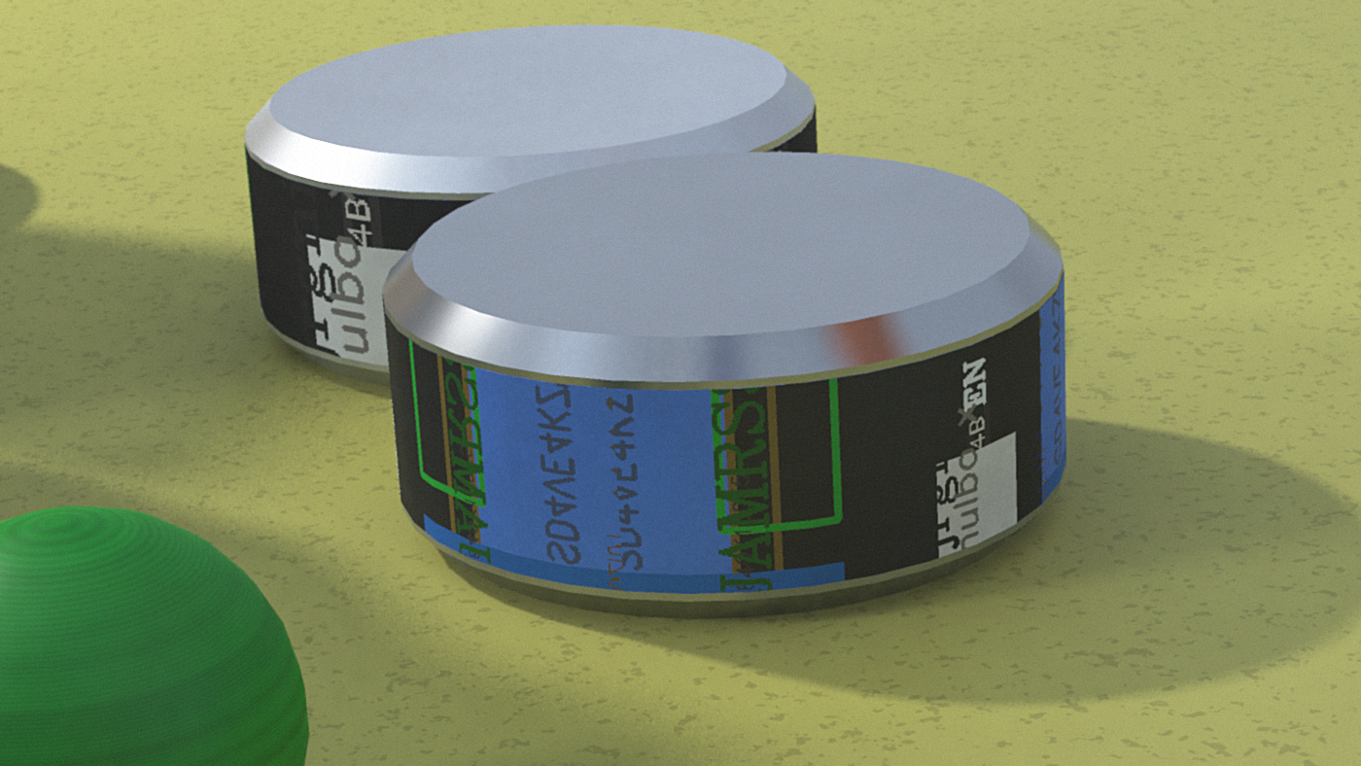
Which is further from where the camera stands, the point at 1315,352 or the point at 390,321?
the point at 1315,352

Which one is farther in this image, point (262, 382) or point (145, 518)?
point (262, 382)

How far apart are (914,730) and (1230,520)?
69 mm

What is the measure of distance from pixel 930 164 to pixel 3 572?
0.285 m

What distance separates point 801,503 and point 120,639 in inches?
4.02

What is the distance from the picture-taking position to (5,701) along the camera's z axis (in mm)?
283

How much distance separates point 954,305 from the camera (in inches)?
14.58

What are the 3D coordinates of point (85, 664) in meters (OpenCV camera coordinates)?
(-0.053, 0.025, 0.284)

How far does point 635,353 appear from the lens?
1.188ft

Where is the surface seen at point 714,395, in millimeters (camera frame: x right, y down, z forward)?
(4, 1, 360)

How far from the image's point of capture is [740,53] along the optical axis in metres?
0.486

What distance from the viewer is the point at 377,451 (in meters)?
0.432

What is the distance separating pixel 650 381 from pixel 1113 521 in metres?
0.069

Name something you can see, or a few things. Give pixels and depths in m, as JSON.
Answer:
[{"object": "can", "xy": [728, 382], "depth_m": 0.359}]

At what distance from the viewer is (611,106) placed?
0.460 meters

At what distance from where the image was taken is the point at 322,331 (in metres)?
0.456

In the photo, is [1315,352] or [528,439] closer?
[528,439]

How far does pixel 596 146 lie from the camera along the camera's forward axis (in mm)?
440
